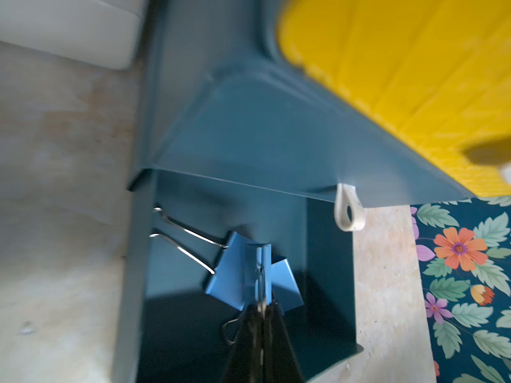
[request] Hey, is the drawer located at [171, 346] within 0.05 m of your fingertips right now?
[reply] nope
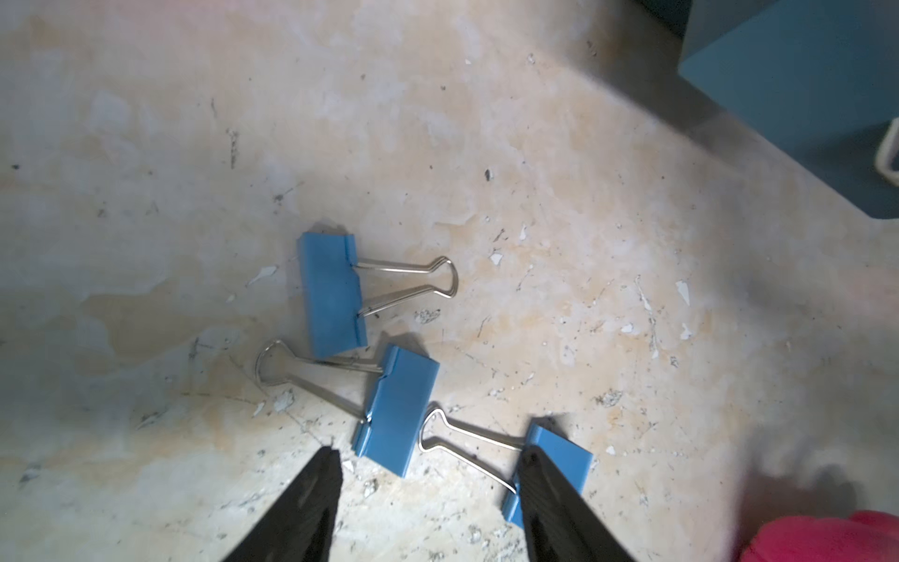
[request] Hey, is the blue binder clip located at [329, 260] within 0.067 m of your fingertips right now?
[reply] nope
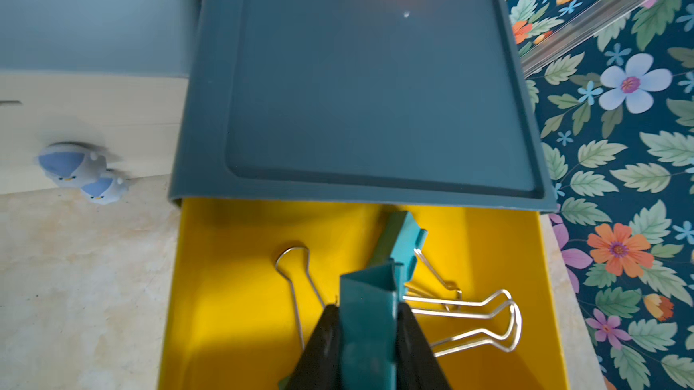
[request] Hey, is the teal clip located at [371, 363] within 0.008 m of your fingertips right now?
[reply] nope
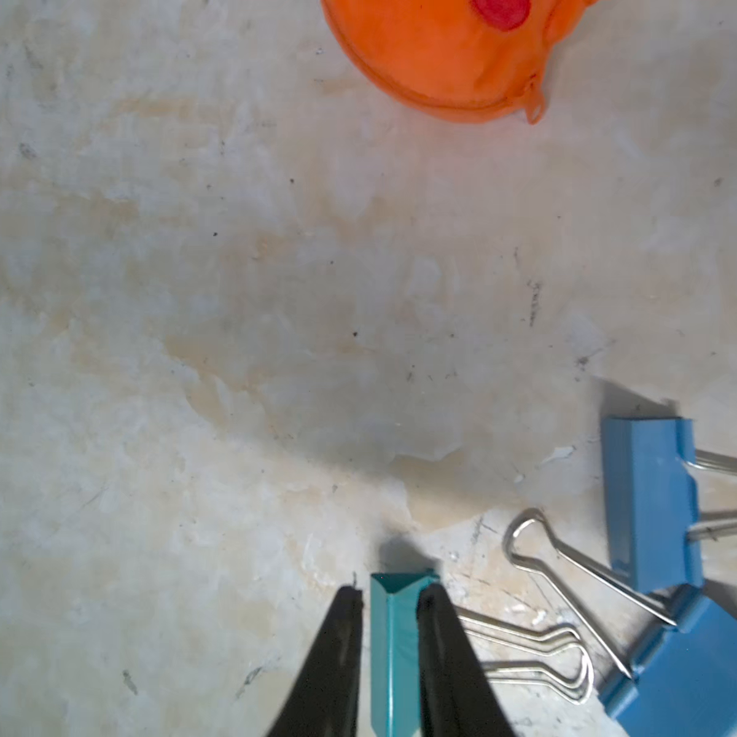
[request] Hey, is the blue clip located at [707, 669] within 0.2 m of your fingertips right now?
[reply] yep
